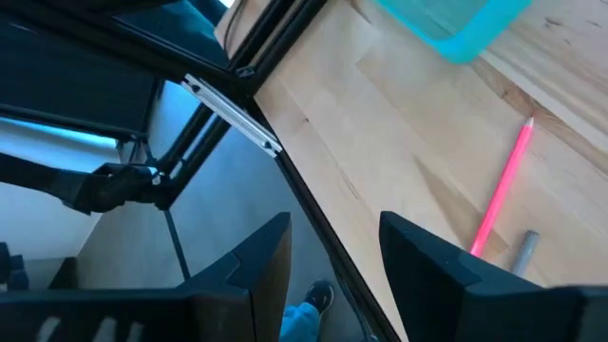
(1) how far is the hand from the salmon-pink pencil at [518, 151] at the finger tips
Answer in meters. Answer in a sentence.
Solution: The gap between the jaw tips and the salmon-pink pencil at [518, 151] is about 0.221 m.
